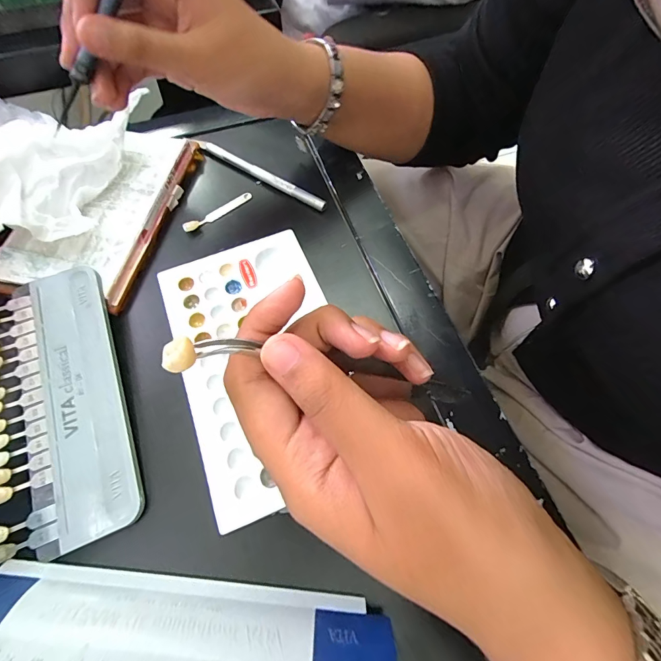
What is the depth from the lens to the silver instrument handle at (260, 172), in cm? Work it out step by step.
Edge pixels: (196, 141), (326, 208)
Physical size parallel to the image plane ≈ 11.4 cm
Size in pixels = √((326 - 196)² + (208 - 141)²) = 146 px
Focal length ≈ 380 px
Distance from the camera = focal length · physical size / size in pixels = 380 · 11.4 / 146 = 29.7 cm
